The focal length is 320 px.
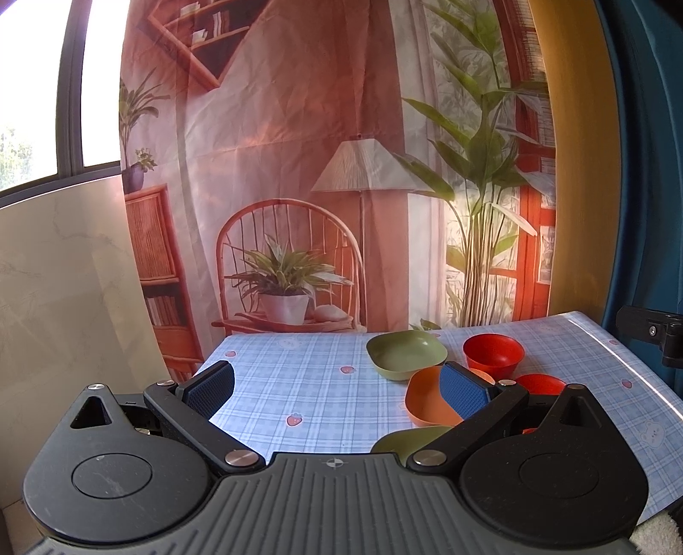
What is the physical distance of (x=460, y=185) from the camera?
2.159 ft

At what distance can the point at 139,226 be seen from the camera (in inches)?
32.81

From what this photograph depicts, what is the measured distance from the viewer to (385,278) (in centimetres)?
77.6

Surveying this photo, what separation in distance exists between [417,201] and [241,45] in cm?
59.4

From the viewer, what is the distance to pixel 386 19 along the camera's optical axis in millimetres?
542

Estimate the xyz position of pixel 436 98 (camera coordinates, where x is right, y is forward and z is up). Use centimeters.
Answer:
(22.4, 59.7, 41.4)

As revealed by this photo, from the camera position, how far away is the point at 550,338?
23.02 inches

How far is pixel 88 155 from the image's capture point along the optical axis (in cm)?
87.7

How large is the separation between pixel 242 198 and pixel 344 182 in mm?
257

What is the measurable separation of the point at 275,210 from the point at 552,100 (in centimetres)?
74.5

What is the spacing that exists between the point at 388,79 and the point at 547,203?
469mm

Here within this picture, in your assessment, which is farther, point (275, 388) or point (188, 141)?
point (188, 141)

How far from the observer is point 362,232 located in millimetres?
739

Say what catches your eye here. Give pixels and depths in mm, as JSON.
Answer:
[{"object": "checked tabletop", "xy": [299, 384], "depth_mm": 558}]

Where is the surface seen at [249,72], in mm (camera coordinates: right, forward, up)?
(-211, 636, 521)

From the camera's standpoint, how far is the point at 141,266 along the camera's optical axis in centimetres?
88.7

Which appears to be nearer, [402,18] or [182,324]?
[402,18]

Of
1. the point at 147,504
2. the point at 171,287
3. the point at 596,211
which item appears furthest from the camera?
the point at 171,287
